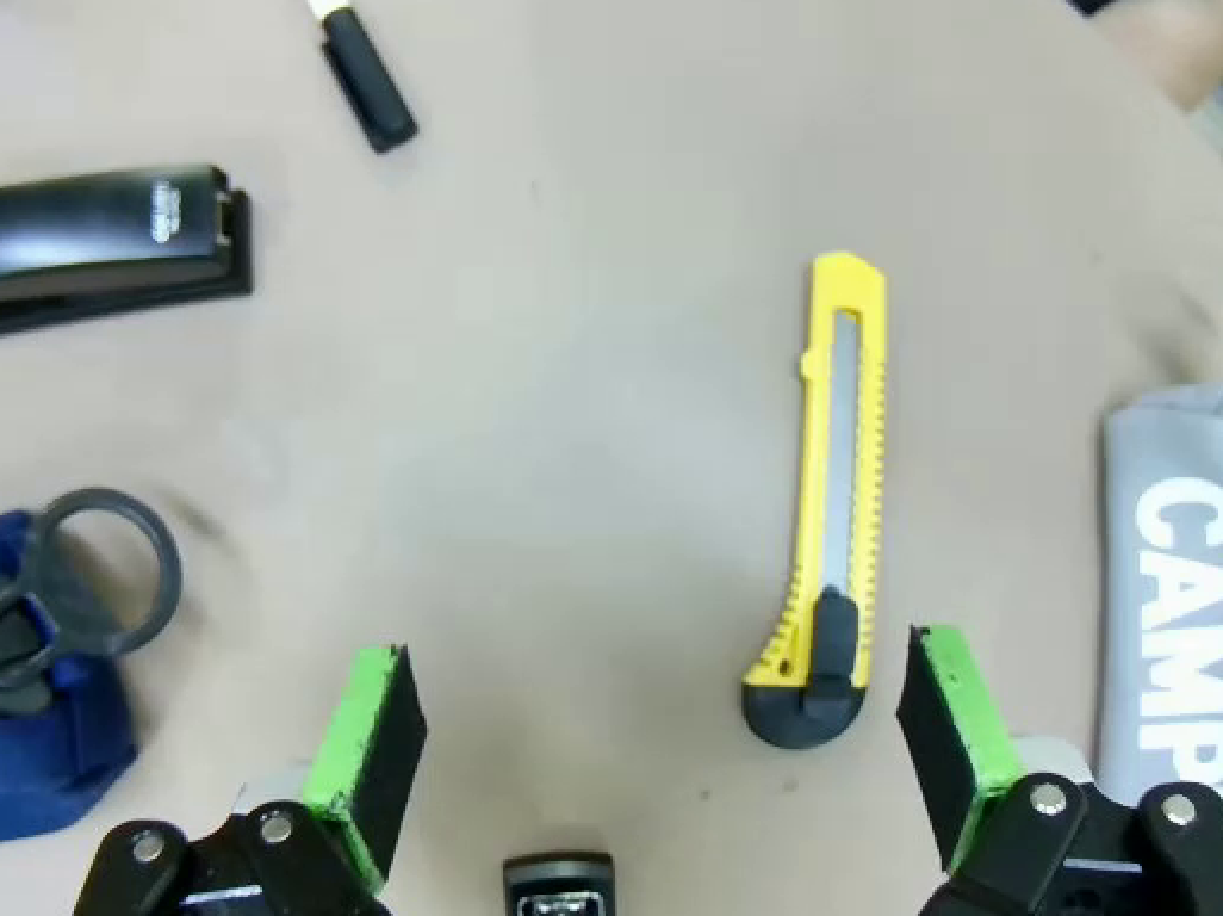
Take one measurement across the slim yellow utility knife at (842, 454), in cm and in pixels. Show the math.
Physical size ≈ 14.7 cm
Endpoints: (794, 750), (873, 267)
Size in the image = √((873 - 794)² + (750 - 267)²) = 489 px
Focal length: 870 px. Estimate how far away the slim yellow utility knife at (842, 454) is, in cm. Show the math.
Depth = focal length × physical size / size in the image = 870 × 14.7 / 489 = 26.2 cm
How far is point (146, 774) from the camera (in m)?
0.223
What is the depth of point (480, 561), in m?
0.242
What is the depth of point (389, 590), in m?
0.238
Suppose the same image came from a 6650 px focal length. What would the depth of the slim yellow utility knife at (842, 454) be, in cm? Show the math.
Depth = focal length × physical size / size in the image = 6650 × 14.7 / 489 = 199.9 cm
